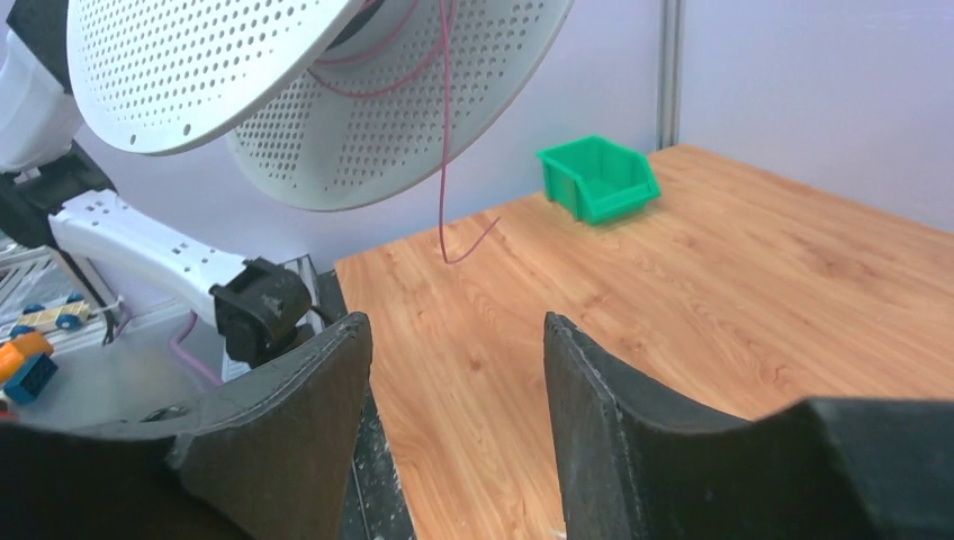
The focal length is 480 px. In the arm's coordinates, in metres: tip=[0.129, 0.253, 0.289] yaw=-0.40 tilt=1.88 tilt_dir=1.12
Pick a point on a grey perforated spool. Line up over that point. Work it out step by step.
Grey perforated spool: at (332, 151)
Going straight down, the gripper lands: below the picture
Error right in the picture: about -0.044 m
Error up in the picture: about 0.069 m
Picture right, in the arm's axes = (cos(yaw), sin(yaw)) = (cos(-0.40), sin(-0.40)) = (0.921, -0.389)
Picture up, in the arm's axes = (-sin(yaw), cos(yaw)) = (0.389, 0.921)
Move = error right * picture right + error up * picture up = -0.044 * (0.921, -0.389) + 0.069 * (0.389, 0.921) = (-0.014, 0.081) m
Target = tip + move = (0.129, 0.253) + (-0.014, 0.081) = (0.115, 0.334) m
Length of the move = sqrt((-0.014)^2 + 0.081^2) = 0.082 m
Already lined up (within 0.02 m)? 0.082 >= 0.02, so no
